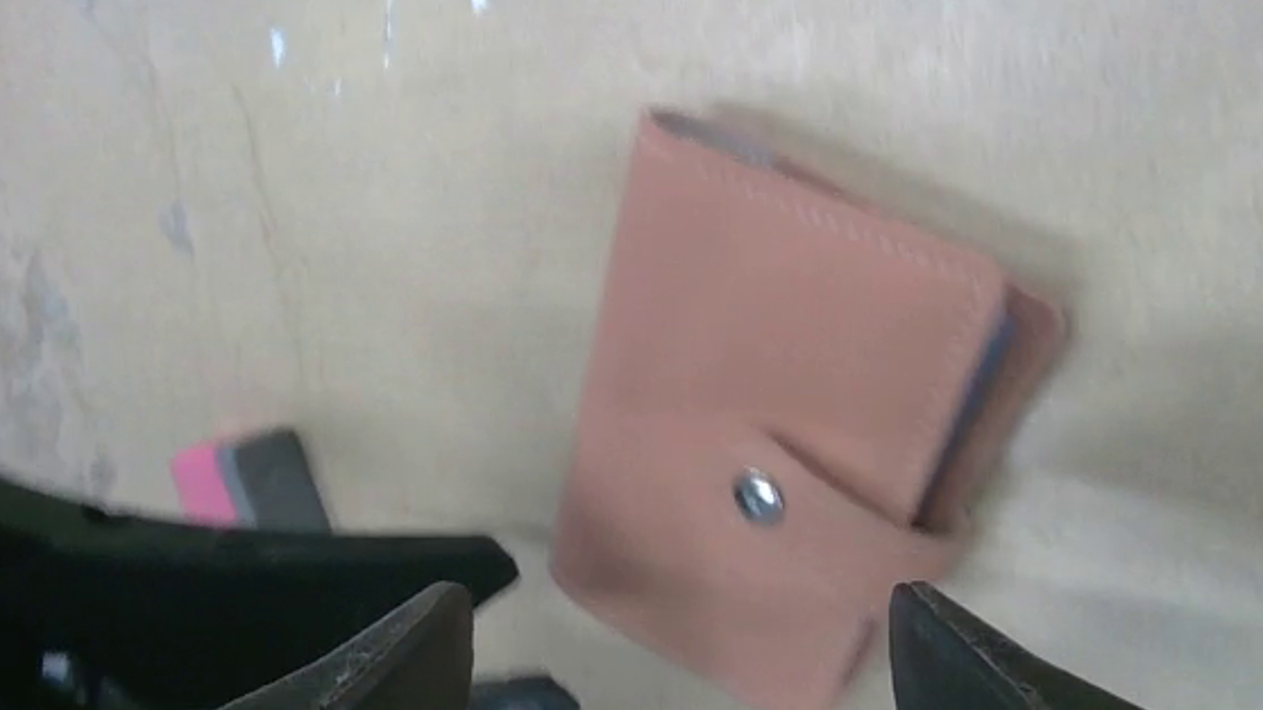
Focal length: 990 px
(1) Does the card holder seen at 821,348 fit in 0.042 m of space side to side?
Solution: no
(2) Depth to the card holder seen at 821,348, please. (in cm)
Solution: 16.3 cm
